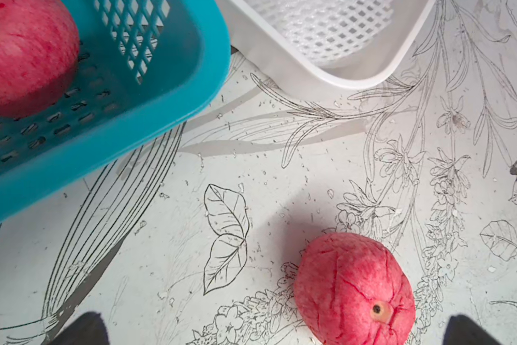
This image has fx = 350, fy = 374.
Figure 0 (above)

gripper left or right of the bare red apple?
left
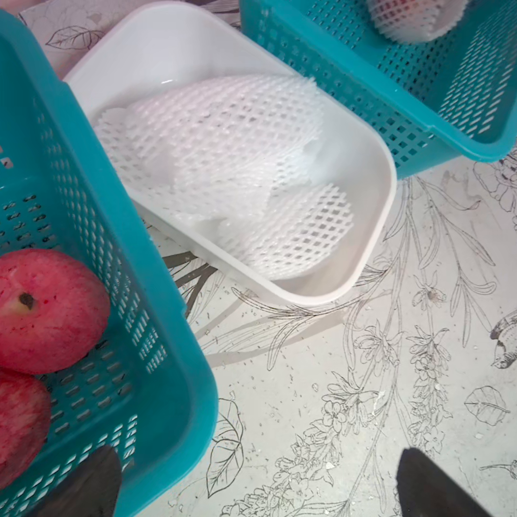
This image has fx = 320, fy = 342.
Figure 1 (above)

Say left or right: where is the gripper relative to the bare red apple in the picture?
right
